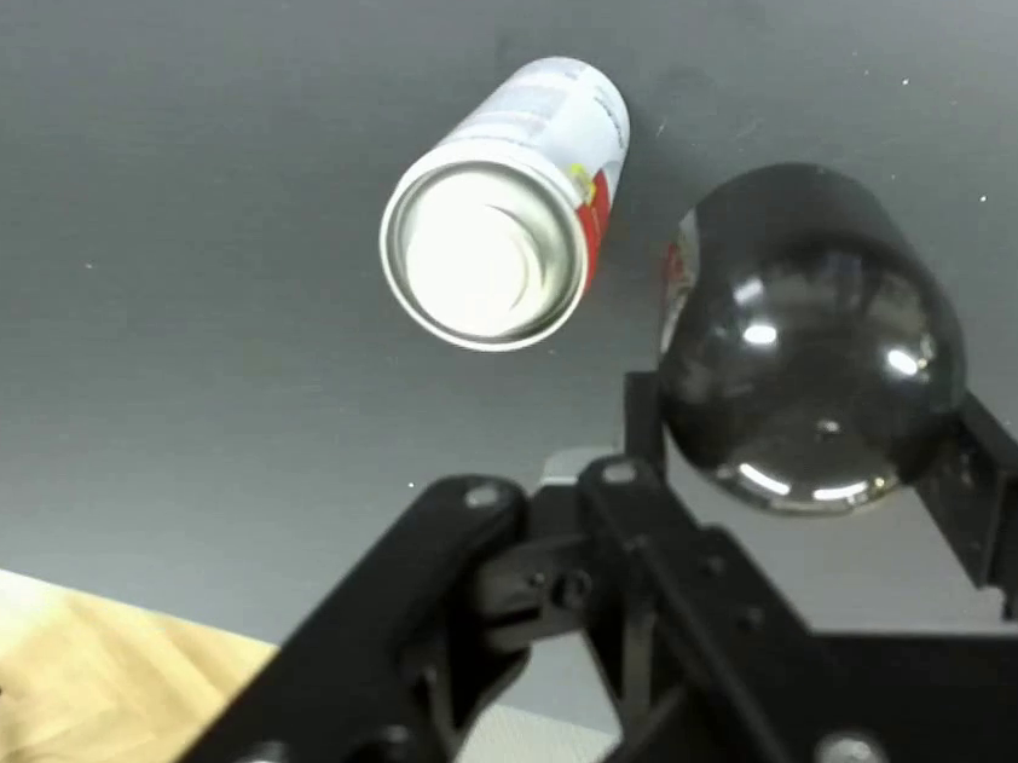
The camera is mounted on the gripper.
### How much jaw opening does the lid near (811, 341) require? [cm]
4.9 centimetres

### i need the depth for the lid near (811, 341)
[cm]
13.6 centimetres

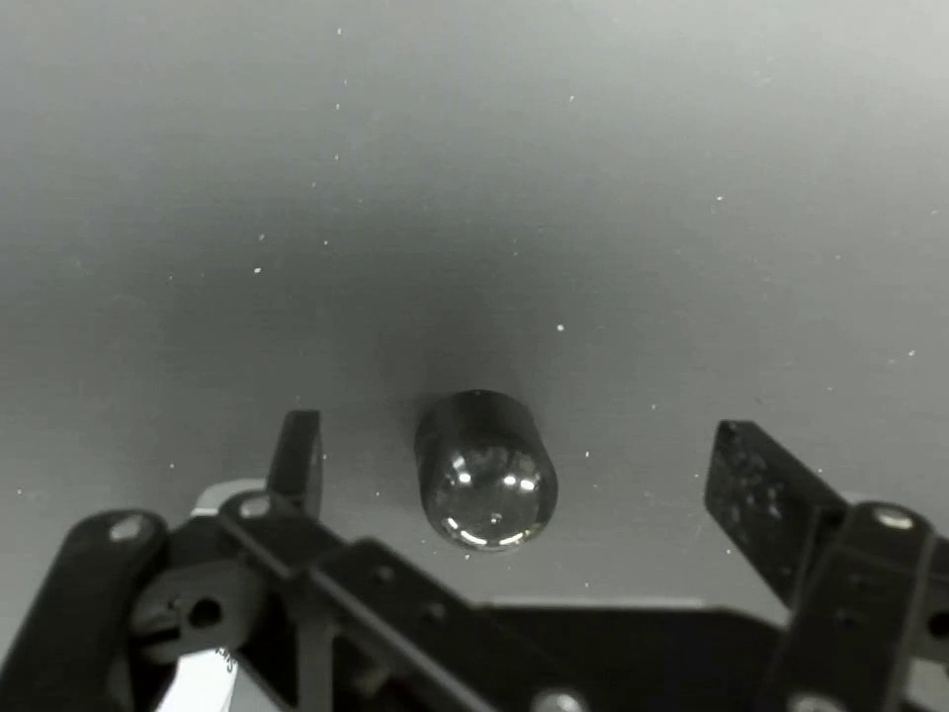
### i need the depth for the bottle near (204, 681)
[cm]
27.7 centimetres

